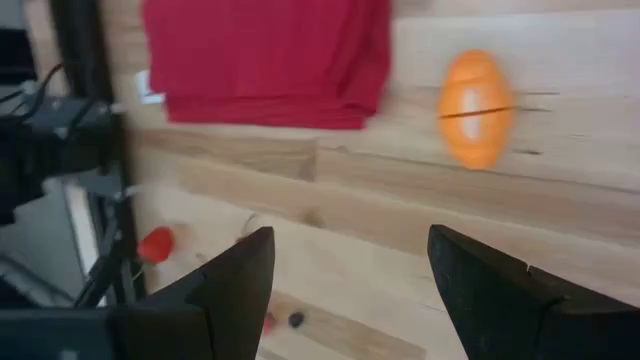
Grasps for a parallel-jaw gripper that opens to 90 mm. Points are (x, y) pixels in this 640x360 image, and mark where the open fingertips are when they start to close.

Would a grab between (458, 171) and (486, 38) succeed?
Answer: Yes

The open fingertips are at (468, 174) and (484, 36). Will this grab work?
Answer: Yes

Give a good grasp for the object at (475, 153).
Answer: [[425, 117], [533, 99]]

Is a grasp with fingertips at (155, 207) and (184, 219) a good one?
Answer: No

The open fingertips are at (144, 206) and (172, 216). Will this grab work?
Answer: No

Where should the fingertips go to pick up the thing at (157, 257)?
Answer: [[149, 229], [177, 254]]

